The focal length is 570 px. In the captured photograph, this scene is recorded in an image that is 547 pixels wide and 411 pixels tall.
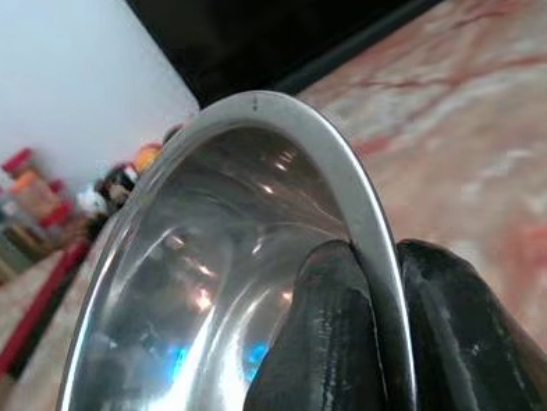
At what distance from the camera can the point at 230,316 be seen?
7.37 inches

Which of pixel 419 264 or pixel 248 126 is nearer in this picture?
pixel 419 264

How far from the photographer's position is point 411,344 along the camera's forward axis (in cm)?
7.1

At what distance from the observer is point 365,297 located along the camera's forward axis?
76mm

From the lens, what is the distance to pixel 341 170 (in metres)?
0.098

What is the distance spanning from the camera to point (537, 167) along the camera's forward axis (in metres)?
0.370

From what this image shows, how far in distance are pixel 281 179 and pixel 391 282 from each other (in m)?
0.077

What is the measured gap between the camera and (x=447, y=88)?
1.882ft

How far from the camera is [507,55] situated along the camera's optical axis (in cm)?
55.5

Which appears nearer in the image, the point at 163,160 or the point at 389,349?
the point at 389,349

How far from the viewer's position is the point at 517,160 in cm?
39.3

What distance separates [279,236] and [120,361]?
0.238ft

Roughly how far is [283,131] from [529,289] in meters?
0.224

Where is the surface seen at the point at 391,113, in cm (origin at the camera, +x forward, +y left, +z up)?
(60.7, -13.0, 10.0)

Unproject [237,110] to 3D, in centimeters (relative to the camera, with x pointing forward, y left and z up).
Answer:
(14.0, 0.9, 2.3)

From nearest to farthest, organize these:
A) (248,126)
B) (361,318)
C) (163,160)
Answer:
(361,318) → (248,126) → (163,160)

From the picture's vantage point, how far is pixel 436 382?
6.3 centimetres

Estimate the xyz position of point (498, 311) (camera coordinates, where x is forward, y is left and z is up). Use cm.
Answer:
(6.9, -2.9, -1.3)

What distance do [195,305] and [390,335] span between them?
12.8 centimetres

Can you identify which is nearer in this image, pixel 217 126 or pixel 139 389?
pixel 217 126

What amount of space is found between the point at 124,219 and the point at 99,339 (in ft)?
0.135

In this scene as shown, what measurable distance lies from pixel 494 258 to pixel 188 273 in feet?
0.682

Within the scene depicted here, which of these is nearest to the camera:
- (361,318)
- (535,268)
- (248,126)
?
(361,318)
